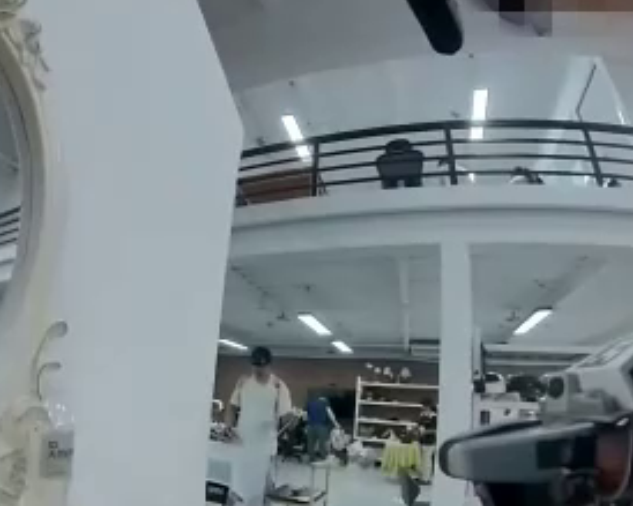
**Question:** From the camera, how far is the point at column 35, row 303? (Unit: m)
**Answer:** 0.398 m

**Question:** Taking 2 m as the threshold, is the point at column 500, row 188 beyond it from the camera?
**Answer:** yes

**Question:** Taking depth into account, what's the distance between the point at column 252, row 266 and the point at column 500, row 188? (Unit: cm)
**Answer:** 241.1 cm

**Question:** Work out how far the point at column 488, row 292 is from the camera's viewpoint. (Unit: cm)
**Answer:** 369.4 cm

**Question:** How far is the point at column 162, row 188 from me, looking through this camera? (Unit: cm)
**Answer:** 78.2 cm

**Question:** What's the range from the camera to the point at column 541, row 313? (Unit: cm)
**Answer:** 383.1 cm

